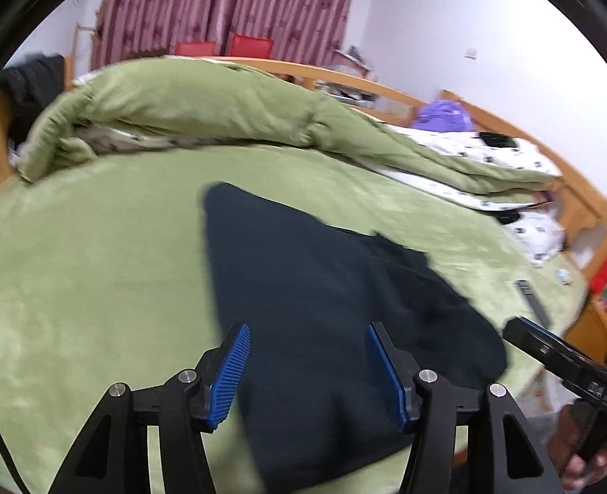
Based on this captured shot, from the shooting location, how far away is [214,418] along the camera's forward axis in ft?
0.200

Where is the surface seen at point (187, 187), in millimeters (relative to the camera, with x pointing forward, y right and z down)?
(451, -228, -120)

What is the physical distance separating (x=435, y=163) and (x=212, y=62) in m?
0.781

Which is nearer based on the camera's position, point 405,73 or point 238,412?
point 238,412

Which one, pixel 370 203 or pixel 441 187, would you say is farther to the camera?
pixel 441 187

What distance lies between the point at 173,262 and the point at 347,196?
1.255 feet

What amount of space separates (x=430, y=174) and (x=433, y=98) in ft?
3.525

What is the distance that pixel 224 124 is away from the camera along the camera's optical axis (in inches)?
22.51

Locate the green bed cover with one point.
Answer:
(86, 285)

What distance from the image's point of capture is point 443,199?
0.685 metres

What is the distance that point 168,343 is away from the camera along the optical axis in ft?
0.729

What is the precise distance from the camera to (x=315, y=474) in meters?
0.147

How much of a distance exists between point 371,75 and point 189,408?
2.460m

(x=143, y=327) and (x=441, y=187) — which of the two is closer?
(x=143, y=327)

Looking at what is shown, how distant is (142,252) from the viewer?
1.004 feet

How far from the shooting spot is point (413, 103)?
3.747 feet

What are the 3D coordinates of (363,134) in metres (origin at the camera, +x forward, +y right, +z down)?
(0.669, 0.173, -0.328)

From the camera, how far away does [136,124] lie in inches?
19.50
